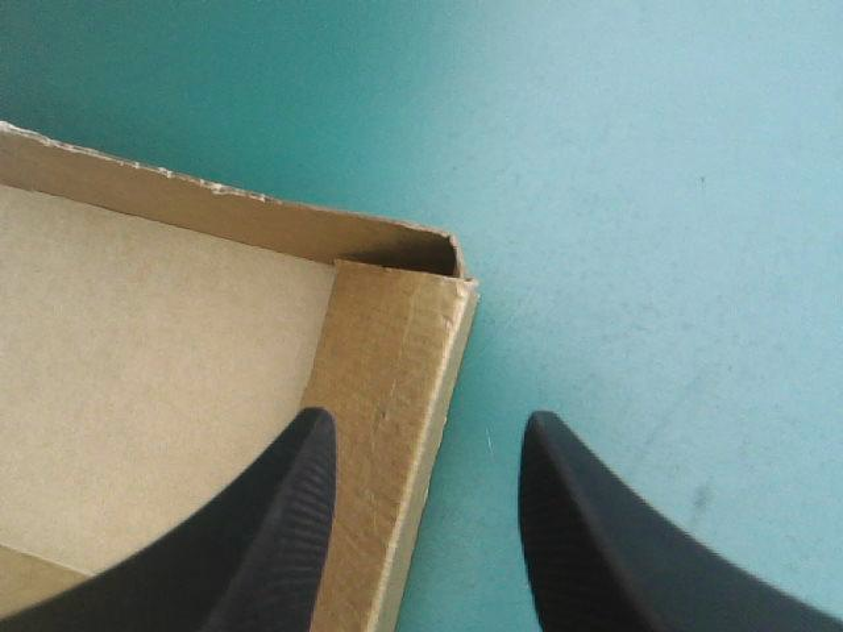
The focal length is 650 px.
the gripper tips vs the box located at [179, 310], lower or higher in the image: lower
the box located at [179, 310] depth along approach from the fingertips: 19 cm
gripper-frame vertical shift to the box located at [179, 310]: down 5 cm
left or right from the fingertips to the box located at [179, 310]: left
